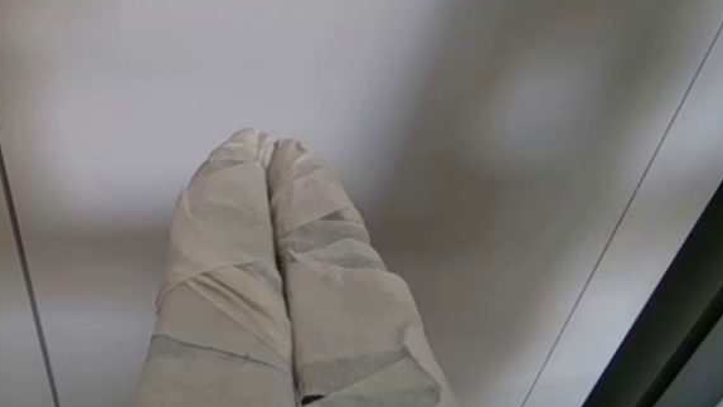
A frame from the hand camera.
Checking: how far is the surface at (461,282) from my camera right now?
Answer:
Approximately 0.695 m.
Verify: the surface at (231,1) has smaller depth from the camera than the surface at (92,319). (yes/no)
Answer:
Yes.
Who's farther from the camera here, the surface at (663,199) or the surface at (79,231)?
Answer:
The surface at (663,199).
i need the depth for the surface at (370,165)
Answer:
Approximately 0.567 m.
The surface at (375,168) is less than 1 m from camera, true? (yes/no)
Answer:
Yes.
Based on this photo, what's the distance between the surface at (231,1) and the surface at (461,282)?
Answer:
Approximately 0.338 m.
